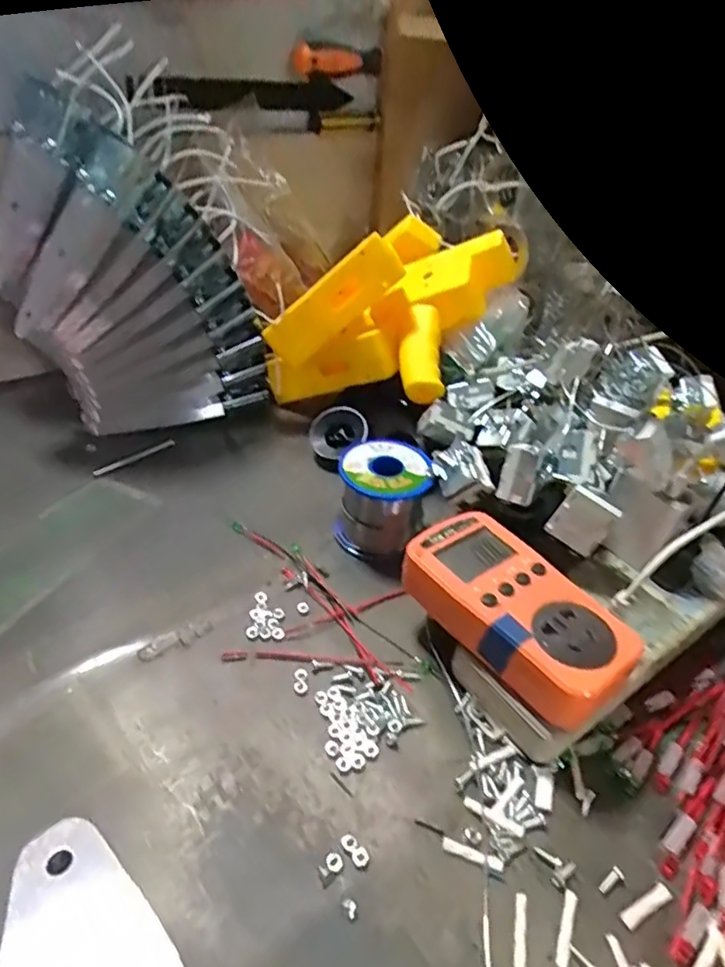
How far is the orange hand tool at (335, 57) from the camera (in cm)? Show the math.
Edges: (289, 58), (381, 63)
True span across the line of sight ~ 8.9 cm
Apparent span = sqrt((381 - 289)**2 + (63 - 58)**2) = 92 px
Focal length ~ 600 px
Distance = focal length * true span / apparent span = 600 * 8.9 / 92 = 58.0 cm
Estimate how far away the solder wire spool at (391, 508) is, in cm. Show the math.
Edges: (385, 439), (385, 562)
True span across the line of sight ~ 8.9 cm
Apparent span = 562 - 439 = 123 px
Distance = focal length * true span / apparent span = 600 * 8.9 / 123 = 43.4 cm
